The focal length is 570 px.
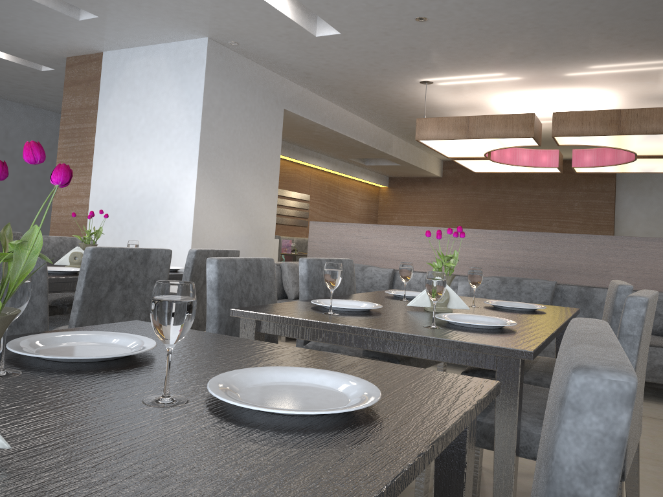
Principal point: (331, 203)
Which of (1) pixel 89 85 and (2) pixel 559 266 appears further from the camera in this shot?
(1) pixel 89 85

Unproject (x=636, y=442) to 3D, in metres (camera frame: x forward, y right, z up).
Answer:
(1.37, 0.73, -0.57)

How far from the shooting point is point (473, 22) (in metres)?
4.20

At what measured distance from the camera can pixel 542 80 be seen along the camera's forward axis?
18.1 feet

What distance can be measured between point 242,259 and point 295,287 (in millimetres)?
2824

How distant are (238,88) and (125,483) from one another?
16.6 feet

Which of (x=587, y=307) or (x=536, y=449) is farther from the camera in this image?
(x=587, y=307)

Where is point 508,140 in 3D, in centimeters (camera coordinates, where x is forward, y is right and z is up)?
(548, 170, 61)

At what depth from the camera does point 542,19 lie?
4066 millimetres

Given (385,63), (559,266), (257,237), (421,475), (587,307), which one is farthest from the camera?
(257,237)

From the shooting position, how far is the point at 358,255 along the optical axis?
17.0 feet

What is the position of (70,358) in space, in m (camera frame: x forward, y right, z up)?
(0.79, -0.36, -0.22)

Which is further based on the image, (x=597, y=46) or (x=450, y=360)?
(x=597, y=46)

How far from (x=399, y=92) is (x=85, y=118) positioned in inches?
128

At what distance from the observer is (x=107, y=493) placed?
43 centimetres

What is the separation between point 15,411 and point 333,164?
8.79m

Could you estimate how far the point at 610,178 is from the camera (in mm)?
9604

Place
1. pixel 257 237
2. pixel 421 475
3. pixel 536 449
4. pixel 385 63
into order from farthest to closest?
pixel 257 237 → pixel 385 63 → pixel 421 475 → pixel 536 449

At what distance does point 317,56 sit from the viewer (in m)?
5.22

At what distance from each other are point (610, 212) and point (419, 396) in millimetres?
9904

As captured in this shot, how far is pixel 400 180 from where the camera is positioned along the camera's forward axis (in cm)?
1135

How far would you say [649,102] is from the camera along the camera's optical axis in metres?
6.03

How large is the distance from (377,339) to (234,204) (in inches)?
159
